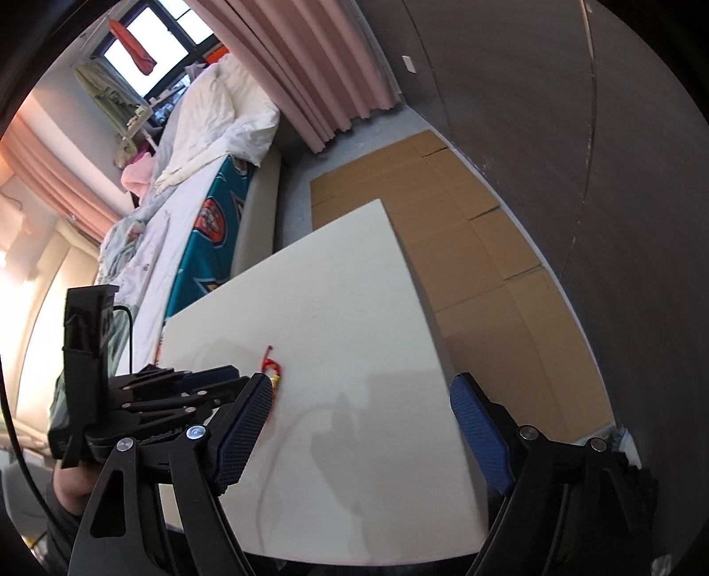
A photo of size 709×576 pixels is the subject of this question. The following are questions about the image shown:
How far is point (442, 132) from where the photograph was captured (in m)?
1.028

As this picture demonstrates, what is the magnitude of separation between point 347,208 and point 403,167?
0.303 m

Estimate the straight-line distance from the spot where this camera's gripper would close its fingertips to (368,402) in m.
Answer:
0.090

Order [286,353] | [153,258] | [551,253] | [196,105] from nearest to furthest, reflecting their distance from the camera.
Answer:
[286,353] < [551,253] < [153,258] < [196,105]

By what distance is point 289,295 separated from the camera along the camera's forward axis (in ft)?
1.004

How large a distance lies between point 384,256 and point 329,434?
17.4cm

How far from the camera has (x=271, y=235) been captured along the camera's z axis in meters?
0.995

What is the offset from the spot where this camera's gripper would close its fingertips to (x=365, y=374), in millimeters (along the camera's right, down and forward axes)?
(5, 21, 92)

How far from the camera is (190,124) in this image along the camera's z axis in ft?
3.574

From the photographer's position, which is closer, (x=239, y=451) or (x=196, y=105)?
(x=239, y=451)

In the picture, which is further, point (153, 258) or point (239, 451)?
point (153, 258)

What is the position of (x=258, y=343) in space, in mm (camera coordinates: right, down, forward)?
(-113, 44, 294)

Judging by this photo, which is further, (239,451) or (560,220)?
(560,220)

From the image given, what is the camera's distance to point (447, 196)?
86.9cm

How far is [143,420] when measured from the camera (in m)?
0.121

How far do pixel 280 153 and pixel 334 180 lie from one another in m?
0.526

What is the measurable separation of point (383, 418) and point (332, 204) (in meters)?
1.064

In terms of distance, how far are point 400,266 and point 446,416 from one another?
0.461 feet

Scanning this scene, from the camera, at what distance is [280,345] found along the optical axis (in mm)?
278

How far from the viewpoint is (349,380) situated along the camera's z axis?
0.739ft

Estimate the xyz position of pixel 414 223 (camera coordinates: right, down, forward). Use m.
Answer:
(0.189, -0.274, 0.872)

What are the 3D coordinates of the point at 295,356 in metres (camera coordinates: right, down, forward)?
(-0.062, 0.051, 0.263)

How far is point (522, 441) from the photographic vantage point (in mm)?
63

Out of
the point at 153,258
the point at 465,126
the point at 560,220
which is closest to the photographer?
the point at 560,220

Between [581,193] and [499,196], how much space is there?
457 mm

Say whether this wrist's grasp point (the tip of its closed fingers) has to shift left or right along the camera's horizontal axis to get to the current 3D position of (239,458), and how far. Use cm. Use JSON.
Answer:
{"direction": "left", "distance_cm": 4.0}

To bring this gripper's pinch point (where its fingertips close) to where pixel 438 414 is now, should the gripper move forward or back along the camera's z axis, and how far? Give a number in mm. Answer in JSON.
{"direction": "forward", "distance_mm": 49}
